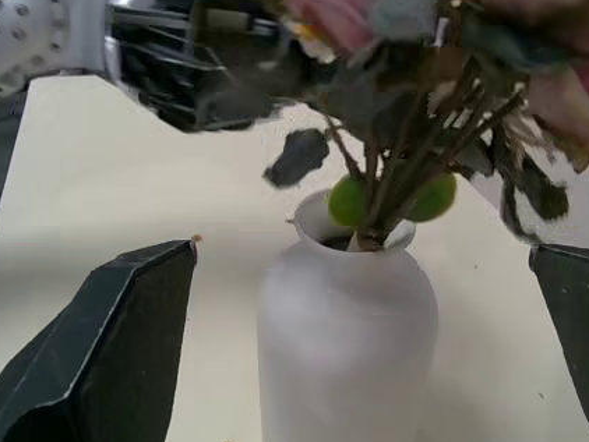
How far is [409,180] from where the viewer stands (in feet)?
0.58

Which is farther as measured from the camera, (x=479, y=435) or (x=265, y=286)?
(x=479, y=435)

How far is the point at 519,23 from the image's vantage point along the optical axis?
11.6 centimetres

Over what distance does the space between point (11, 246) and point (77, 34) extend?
0.20 m

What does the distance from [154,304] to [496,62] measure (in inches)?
3.59

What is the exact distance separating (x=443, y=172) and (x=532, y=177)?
0.03 m

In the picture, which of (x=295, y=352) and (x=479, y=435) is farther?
(x=479, y=435)

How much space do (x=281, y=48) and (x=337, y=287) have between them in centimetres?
8.6

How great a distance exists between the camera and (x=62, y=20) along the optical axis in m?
0.28

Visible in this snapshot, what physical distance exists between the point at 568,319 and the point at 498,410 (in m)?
0.24

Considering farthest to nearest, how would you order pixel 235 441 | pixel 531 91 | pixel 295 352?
pixel 235 441 > pixel 295 352 > pixel 531 91

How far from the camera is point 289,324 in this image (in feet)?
0.69

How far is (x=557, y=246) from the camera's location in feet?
0.32

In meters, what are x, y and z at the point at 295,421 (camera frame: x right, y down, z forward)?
(0.000, 0.082, 0.227)

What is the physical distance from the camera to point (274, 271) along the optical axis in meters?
0.23

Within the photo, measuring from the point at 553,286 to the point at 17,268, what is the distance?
38.1cm

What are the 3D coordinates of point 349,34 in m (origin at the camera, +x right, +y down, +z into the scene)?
(0.014, -0.047, 0.135)

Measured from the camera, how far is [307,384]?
0.21 metres

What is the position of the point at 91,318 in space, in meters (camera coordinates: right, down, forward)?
(-0.025, 0.012, 0.069)

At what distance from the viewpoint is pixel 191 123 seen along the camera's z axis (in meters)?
0.24

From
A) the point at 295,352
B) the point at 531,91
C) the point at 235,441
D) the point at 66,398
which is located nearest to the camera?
the point at 66,398

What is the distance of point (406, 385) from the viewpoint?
0.22 metres

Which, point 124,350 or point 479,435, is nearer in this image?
point 124,350
